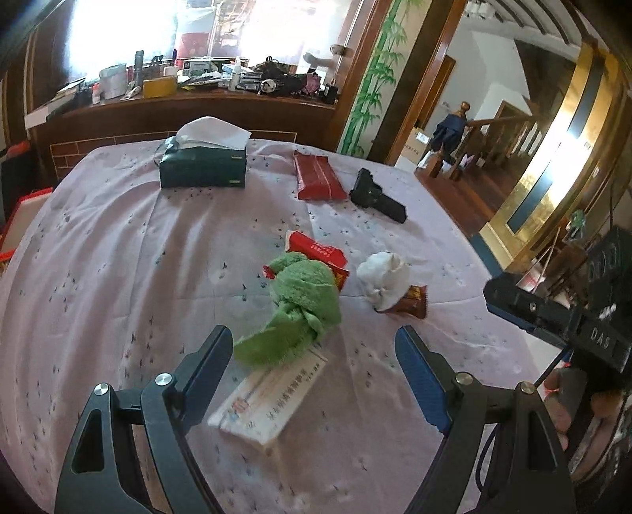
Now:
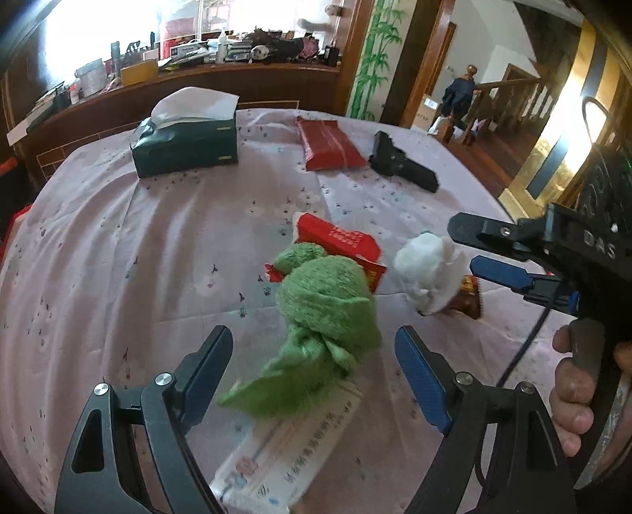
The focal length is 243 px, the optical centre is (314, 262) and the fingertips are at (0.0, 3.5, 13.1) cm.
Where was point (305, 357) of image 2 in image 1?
[289, 319]
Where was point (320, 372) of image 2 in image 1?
[299, 331]
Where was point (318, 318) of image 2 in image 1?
[299, 295]
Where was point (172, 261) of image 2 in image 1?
[190, 257]
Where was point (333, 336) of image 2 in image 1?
[308, 308]
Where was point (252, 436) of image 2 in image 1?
[245, 383]
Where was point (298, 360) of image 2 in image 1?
[285, 320]
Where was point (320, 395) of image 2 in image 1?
[298, 349]
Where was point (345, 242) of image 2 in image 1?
[321, 253]
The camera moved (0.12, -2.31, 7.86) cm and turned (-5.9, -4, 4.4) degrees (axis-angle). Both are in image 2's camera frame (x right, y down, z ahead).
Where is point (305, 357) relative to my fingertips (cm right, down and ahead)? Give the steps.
Same point in image 1: (289, 319)
Lens distortion: small
With the camera's turn undone = (289, 319) rotated by (5.9, 4, -4.4) degrees = (310, 294)
Disparity in y = 294 - 357 = -63 px
Pixels from centre = 294 - 262 = 32 px
Depth = (focal length * move down - pixels from centre * move ahead) / disparity = (243 * (-2.31) - 32 * 7.86) / (-63) = (-561.33 - 251.52) / (-63) = -812.85 / (-63) = 12.9 cm
Right of the camera ~ -0.5 cm
Down from the camera ~ 5.3 cm
From the fingertips = (right, down, depth) - fingertips = (-0.5, 5.3, 12.9) - (0.0, 3.5, 13.1) = (-0.5, 1.8, -0.2) cm
Is that point where the fingertips would close? maybe
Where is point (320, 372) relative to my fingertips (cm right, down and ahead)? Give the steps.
Same point in image 1: (299, 331)
Lens distortion: small
With the camera's turn undone = (299, 331) rotated by (5.9, 4, -4.4) degrees = (320, 305)
Disparity in y = 305 - 372 = -67 px
Pixels from centre = 305 - 262 = 43 px
Depth = (focal length * move down - pixels from centre * move ahead) / disparity = (243 * (-2.31) - 43 * 7.86) / (-67) = (-561.33 - 337.98) / (-67) = -899.31 / (-67) = 13.4 cm
Right of the camera ~ 0.4 cm
Down from the camera ~ 6.5 cm
From the fingertips = (right, down, depth) - fingertips = (0.4, 6.5, 13.4) - (0.0, 3.5, 13.1) = (0.4, 3.0, 0.3) cm
Is that point where the fingertips would close? no
